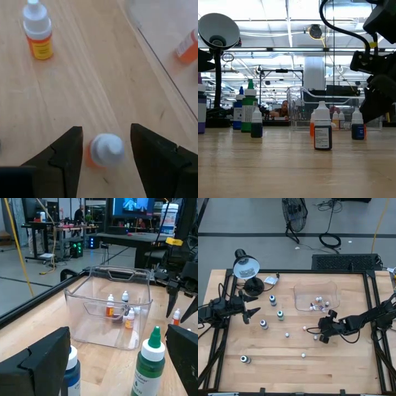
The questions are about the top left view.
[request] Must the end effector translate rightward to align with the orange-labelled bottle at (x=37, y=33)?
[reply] no
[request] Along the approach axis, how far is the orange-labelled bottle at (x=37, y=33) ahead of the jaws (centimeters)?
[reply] 2.6
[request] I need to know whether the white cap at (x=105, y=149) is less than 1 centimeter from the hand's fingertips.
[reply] no
